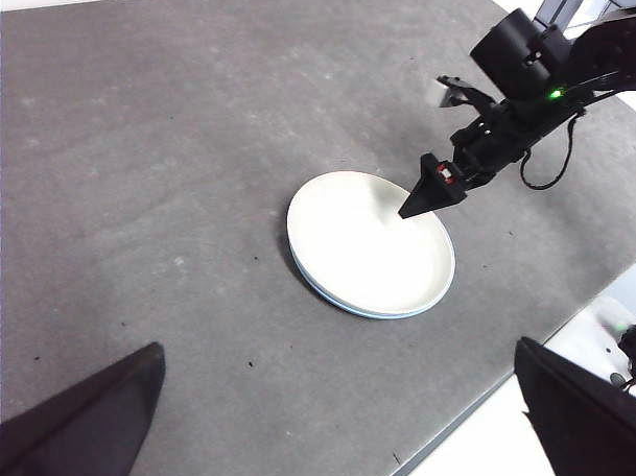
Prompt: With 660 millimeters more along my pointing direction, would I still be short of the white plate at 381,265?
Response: no

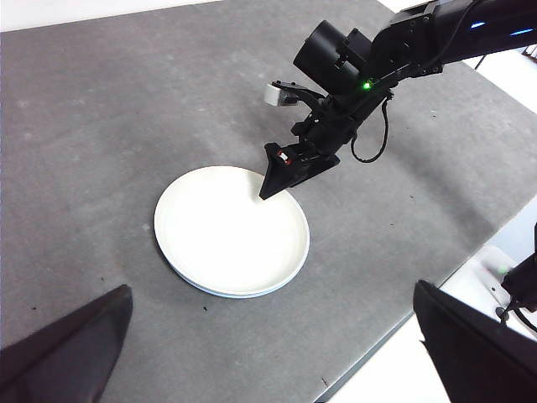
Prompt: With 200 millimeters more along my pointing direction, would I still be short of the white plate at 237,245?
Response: yes

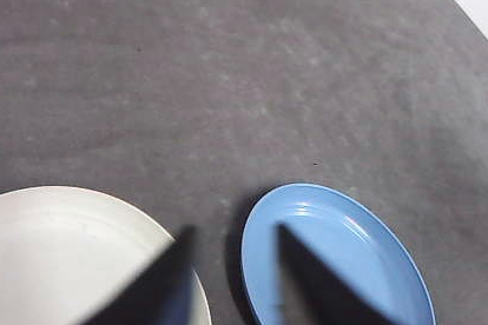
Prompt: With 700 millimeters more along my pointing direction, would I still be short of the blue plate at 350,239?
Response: no

